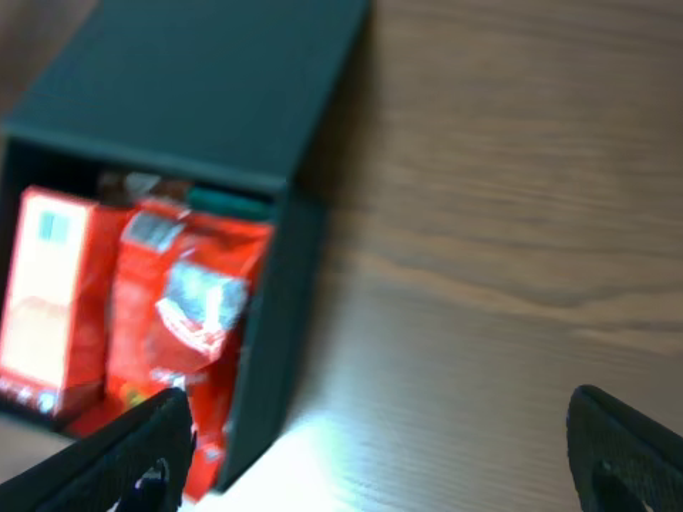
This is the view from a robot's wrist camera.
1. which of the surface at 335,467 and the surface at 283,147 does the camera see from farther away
surface at 335,467
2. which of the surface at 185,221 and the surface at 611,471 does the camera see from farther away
surface at 185,221
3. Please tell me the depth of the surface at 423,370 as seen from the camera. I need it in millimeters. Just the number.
319
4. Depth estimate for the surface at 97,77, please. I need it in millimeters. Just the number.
315
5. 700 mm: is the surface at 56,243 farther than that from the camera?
no
